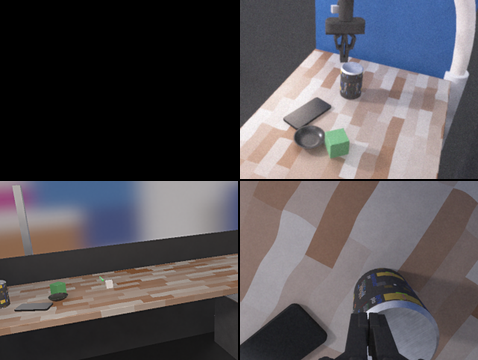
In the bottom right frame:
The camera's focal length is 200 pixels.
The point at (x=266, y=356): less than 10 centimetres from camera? no
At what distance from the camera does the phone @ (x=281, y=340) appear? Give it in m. It's about 0.277 metres away.
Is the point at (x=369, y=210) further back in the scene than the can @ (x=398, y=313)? yes
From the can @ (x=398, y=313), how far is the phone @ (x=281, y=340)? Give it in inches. approx 7.7 inches
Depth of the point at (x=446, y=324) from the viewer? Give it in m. Depth: 0.282 metres.
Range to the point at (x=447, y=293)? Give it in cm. 26.9 centimetres.
